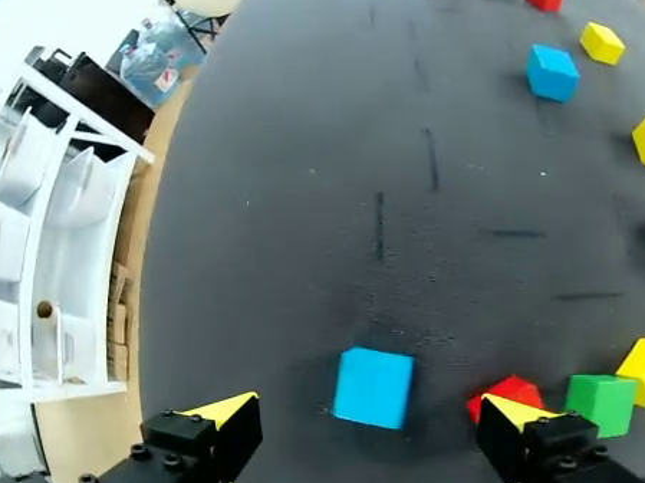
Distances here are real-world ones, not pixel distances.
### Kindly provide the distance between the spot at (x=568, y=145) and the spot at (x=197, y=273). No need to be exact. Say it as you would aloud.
two hundred sixty-six millimetres

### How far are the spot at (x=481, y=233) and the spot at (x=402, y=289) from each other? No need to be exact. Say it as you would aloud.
fifty-four millimetres

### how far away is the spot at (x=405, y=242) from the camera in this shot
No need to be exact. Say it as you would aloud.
one hundred sixty millimetres

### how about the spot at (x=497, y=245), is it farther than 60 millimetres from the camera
yes

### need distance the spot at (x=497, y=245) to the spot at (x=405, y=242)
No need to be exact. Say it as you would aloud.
fifty-one millimetres

